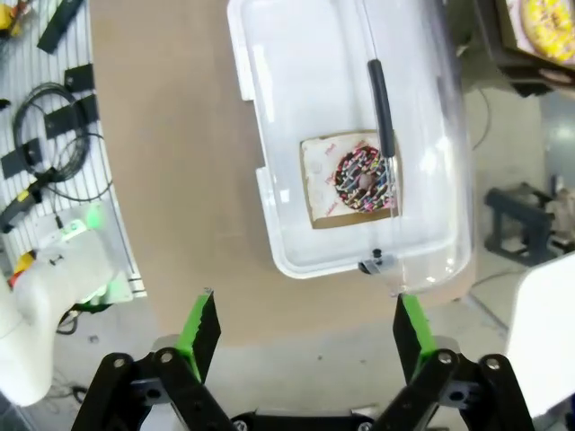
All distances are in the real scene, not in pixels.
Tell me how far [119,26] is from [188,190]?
309 millimetres

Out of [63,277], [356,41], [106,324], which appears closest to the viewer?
[356,41]

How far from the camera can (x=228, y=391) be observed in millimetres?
1629

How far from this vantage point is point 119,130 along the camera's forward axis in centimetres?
46.0

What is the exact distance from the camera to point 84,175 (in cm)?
61.8

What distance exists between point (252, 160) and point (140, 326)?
1.415 m

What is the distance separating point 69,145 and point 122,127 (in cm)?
25.6

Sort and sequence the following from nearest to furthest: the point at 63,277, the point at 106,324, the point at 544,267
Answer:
the point at 63,277 < the point at 544,267 < the point at 106,324

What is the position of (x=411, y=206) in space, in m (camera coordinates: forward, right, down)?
(0.492, 0.197, -0.026)

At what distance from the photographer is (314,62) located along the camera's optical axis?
0.436 metres

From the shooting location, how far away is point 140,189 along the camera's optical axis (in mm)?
485

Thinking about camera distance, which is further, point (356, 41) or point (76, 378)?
point (76, 378)

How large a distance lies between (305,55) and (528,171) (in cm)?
154.5

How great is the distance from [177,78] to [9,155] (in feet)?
1.783

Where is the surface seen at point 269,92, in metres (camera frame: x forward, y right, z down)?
(0.447, -0.028, -0.188)

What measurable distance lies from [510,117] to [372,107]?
134.0cm

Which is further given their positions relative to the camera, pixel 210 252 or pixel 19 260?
pixel 19 260

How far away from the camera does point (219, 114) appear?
45.9 cm

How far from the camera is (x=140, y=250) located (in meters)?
0.510

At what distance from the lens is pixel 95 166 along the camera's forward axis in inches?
24.23

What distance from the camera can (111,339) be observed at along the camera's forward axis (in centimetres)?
154.0

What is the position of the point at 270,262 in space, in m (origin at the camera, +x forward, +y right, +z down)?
(0.518, -0.028, 0.064)

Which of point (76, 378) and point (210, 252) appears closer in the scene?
point (210, 252)
